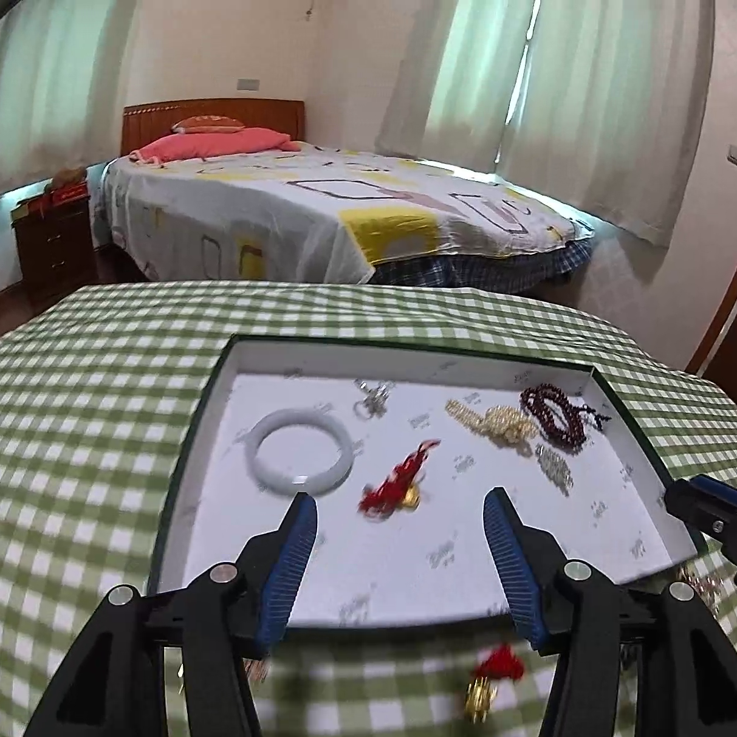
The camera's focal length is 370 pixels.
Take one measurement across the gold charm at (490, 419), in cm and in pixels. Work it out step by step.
True span ≈ 7.3 cm
Opposite edges: (448, 401), (533, 437)
Span in the image = √((533 - 448)² + (437 - 401)²) = 92 px
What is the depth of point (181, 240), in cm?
79.1
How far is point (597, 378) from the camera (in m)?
0.33
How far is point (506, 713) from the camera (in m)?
0.13
